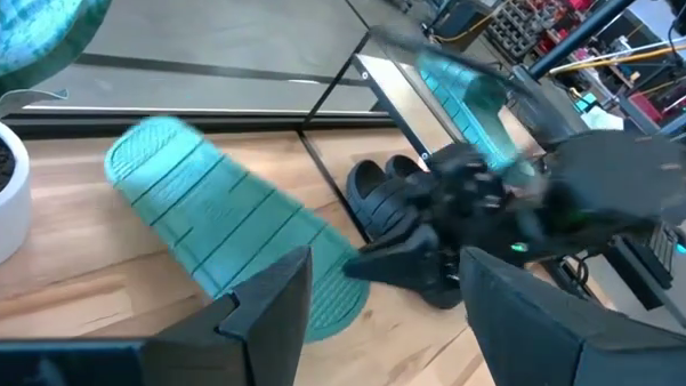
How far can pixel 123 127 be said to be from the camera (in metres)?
0.403

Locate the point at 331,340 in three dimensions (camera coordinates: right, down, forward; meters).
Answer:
(-0.012, 0.154, 0.382)

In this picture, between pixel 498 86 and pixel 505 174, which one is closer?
pixel 505 174

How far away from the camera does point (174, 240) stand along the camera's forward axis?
30.0 cm

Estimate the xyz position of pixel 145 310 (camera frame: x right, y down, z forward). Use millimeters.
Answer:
(-169, 100, 317)

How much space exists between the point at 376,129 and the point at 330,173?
182 millimetres

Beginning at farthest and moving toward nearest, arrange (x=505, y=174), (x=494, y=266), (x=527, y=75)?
(x=527, y=75), (x=505, y=174), (x=494, y=266)

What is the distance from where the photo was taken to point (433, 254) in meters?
0.287

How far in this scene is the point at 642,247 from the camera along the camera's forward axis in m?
0.922

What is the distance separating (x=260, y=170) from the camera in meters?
0.484

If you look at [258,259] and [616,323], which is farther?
[258,259]

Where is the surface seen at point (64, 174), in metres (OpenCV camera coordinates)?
(-0.261, -0.018, 0.351)

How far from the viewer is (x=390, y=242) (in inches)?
12.36

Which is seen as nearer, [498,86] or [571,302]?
[571,302]

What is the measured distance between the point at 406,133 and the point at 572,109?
1.119m

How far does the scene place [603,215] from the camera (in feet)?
0.739

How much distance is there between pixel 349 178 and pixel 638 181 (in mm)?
362

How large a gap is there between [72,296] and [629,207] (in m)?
0.407

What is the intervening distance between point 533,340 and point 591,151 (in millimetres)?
218

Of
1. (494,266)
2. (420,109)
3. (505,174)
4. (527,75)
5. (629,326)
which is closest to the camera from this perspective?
(629,326)

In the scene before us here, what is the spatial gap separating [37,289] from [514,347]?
1.146ft

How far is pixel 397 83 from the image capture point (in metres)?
0.468

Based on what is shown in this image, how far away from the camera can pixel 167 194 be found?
0.314 metres
